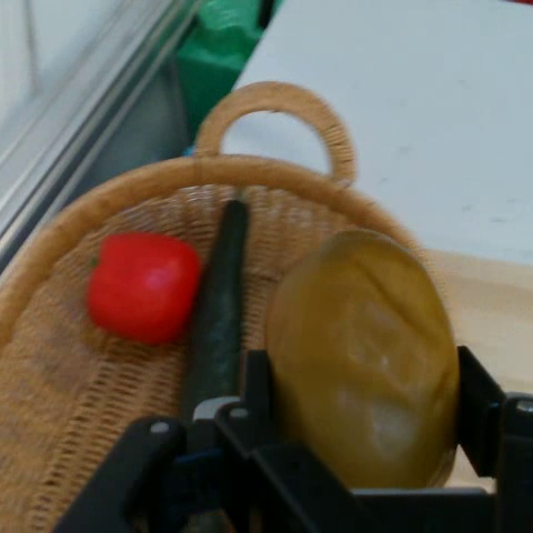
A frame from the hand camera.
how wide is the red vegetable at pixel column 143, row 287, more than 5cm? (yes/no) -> yes
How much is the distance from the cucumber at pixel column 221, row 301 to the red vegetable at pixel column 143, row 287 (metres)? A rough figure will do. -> 0.05
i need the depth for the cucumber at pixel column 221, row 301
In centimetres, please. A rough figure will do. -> 40
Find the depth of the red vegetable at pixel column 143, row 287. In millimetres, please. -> 397
